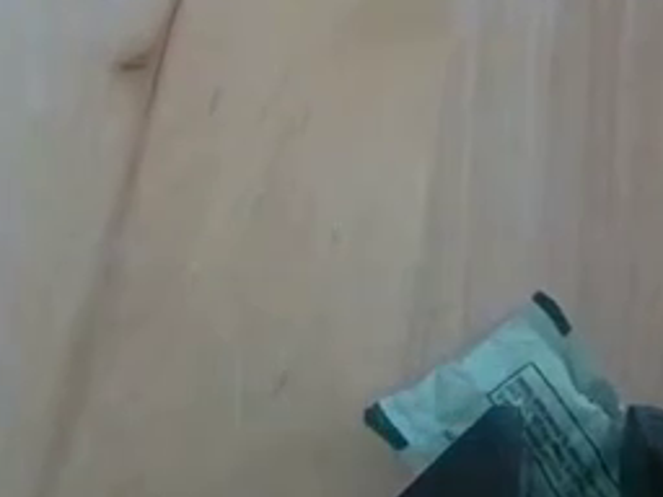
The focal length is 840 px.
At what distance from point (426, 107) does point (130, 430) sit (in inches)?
2.44

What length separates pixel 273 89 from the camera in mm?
134

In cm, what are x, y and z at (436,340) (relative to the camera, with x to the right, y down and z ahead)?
(1.5, 1.3, 11.5)

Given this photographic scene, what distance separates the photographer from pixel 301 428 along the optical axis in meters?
0.117

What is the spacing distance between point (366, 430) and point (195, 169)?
4.7 cm

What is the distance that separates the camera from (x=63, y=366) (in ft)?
0.424

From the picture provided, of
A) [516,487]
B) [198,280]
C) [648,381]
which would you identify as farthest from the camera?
[198,280]

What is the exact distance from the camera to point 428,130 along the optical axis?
125 millimetres

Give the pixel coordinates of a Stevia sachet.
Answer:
[532,428]

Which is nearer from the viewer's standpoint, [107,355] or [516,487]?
[516,487]

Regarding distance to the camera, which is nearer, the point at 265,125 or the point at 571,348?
the point at 571,348

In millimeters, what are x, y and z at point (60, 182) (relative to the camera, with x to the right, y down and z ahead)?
(-39, -10, 138)

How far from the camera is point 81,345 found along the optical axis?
0.130 meters

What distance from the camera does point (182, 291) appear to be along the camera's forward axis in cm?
12.8

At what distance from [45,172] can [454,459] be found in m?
0.083

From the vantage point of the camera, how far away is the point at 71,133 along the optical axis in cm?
14.0

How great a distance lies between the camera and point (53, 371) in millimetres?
129
